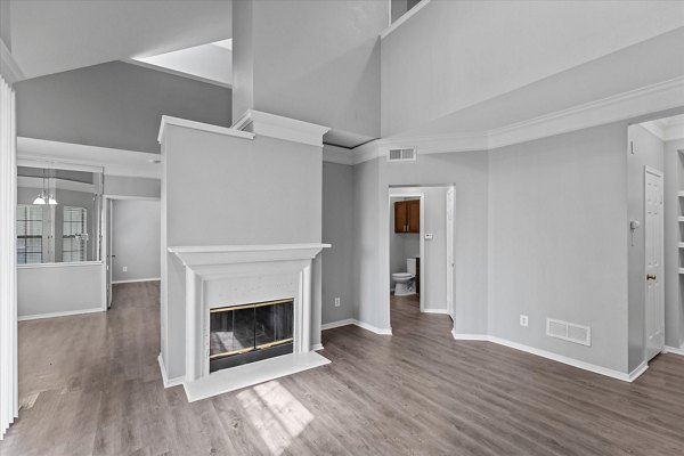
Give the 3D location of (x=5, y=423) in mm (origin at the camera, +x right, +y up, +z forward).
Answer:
(-2323, -1348, 2287)

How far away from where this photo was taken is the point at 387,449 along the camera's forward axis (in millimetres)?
2160

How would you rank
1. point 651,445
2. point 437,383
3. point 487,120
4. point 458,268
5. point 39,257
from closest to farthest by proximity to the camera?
point 651,445 < point 437,383 < point 487,120 < point 458,268 < point 39,257

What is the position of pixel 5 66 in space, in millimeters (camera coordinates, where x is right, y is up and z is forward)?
(-2126, 1018, 2094)

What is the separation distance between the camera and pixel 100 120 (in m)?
5.05

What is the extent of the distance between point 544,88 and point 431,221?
3064 mm

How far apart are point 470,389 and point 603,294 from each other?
65.3 inches

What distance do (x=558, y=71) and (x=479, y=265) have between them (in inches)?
93.5

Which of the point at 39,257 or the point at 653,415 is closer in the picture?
the point at 653,415

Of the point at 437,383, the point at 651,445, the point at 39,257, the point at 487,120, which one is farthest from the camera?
the point at 39,257

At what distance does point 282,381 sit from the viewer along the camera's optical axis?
314cm

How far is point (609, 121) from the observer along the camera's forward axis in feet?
10.5

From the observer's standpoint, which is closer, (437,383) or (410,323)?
(437,383)

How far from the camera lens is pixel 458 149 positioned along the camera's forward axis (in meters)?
4.27

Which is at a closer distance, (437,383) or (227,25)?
(437,383)

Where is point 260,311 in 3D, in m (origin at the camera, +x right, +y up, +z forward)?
(-0.88, -0.90, 3.57)

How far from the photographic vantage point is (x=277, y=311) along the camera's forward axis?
12.2 feet

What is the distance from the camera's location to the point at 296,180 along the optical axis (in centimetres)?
380

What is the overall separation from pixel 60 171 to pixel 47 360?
3.38 m

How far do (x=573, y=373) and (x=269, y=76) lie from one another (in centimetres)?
433

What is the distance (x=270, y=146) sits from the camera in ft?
11.8

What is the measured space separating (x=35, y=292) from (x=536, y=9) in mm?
7487

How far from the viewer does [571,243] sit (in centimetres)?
349
